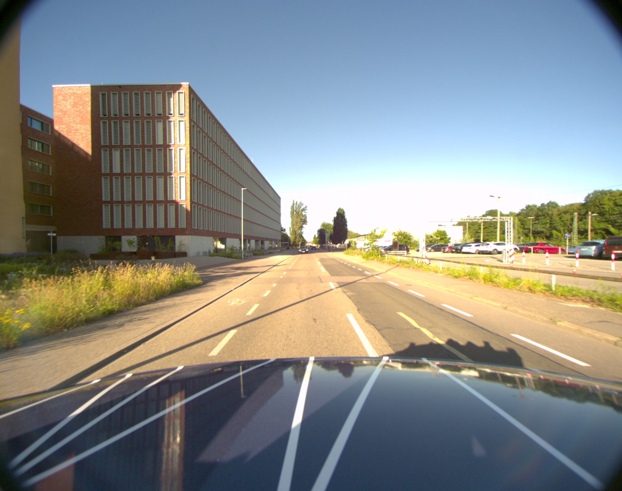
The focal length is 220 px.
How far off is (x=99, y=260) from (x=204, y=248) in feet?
34.3

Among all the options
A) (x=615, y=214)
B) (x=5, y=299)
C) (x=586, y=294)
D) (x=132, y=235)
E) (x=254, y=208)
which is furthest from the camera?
(x=615, y=214)

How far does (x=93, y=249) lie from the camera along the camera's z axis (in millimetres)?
26986

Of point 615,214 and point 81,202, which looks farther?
point 615,214

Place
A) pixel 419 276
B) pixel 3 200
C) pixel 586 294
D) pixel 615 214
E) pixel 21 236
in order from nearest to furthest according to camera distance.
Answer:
pixel 586 294
pixel 419 276
pixel 3 200
pixel 21 236
pixel 615 214

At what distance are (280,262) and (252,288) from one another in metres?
14.2

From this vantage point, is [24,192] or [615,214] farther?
[615,214]

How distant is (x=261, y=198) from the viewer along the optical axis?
194 feet

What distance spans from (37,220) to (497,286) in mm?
51422

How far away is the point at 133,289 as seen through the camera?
6.38m

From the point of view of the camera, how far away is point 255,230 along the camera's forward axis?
176 feet

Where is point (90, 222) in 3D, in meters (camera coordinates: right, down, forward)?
(-27.33, -3.13, 26.91)

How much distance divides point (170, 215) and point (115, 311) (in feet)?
82.7

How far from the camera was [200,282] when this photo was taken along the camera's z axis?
1009 centimetres

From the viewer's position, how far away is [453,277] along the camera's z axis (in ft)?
36.0

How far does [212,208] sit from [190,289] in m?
26.7

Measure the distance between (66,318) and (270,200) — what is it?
67860mm

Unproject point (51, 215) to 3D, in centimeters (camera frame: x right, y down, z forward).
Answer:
(-3875, -478, 3245)

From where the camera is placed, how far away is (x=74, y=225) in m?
27.0

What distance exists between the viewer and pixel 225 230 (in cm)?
3645

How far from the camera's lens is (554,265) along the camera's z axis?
14.5m

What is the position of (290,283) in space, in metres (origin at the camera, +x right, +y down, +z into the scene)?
(-1.03, 1.67, 10.36)

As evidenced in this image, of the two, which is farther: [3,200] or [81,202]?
[81,202]
